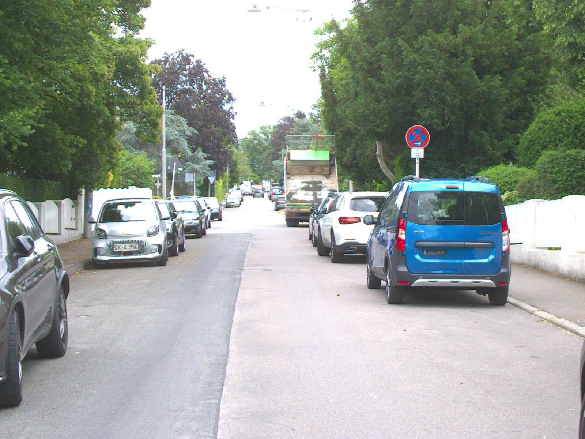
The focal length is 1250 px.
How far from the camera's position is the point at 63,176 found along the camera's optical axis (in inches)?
1650

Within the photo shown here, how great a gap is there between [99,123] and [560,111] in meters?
16.4

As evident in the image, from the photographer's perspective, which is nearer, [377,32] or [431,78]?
[431,78]

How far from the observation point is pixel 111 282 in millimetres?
23403

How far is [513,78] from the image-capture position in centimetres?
4331

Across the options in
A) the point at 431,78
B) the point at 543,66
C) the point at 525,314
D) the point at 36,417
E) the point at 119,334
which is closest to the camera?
the point at 36,417

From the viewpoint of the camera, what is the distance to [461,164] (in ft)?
140

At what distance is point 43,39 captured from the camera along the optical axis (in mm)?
25191

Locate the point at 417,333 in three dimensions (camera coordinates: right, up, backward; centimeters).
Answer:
(144, -130, -1441)

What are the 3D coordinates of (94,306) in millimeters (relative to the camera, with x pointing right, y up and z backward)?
(-2855, -1251, -18084)

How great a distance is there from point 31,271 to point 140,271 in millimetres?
17076

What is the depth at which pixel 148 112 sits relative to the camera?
35502 millimetres

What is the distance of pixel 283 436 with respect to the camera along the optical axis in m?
8.13

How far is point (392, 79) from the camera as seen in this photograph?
43682mm

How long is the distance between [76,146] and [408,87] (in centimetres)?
1245

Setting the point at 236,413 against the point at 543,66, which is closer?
the point at 236,413

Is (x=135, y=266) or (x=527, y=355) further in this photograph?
(x=135, y=266)

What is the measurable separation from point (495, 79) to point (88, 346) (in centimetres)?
3030

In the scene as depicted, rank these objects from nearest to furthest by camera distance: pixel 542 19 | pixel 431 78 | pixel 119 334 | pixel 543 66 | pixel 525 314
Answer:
pixel 119 334 → pixel 525 314 → pixel 542 19 → pixel 431 78 → pixel 543 66

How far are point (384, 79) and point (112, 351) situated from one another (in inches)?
1244

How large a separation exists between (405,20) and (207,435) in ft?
119

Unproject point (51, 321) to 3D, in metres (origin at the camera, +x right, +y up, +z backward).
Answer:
(-2.09, -0.88, -10.84)

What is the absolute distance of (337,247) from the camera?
30.8 m
